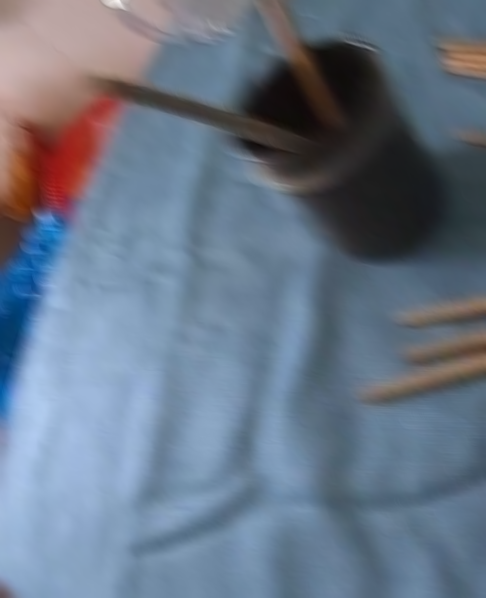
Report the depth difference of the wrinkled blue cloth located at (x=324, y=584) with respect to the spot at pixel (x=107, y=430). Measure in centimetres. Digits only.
-15.6
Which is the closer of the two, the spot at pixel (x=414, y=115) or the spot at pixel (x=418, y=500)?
spot at pixel (x=418, y=500)
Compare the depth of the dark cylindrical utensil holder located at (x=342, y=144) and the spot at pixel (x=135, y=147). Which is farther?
spot at pixel (x=135, y=147)
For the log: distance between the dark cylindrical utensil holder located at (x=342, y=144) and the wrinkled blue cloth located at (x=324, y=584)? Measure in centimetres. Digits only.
20.4
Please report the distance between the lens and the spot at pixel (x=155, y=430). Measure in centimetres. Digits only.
36.0
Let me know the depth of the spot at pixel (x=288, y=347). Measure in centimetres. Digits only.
31.5
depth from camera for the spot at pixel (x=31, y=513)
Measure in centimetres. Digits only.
42.8
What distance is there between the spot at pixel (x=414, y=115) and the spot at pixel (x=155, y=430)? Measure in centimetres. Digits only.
26.7
